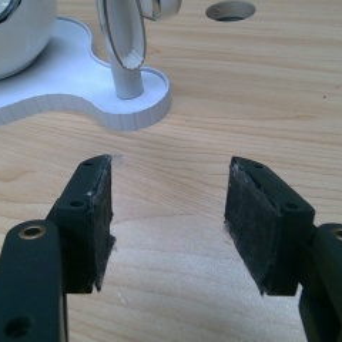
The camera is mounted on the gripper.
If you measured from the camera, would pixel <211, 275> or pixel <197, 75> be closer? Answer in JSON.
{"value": "pixel <211, 275>"}

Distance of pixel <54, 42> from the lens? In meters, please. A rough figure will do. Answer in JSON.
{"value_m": 0.29}

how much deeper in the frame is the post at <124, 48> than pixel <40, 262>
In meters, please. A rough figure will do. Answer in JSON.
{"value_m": 0.11}

